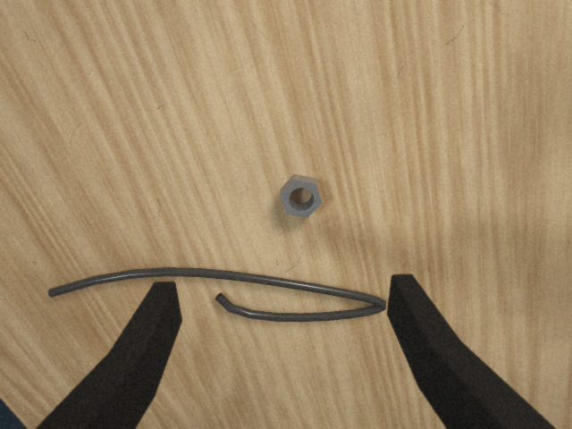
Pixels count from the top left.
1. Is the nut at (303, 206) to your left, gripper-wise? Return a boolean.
false
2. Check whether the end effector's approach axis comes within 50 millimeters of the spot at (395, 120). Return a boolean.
false
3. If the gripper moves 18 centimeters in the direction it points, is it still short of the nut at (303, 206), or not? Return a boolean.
false
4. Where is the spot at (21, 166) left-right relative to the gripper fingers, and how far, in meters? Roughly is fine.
0.13 meters to the left
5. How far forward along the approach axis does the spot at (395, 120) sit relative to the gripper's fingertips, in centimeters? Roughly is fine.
8 centimeters
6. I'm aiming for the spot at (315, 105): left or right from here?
right
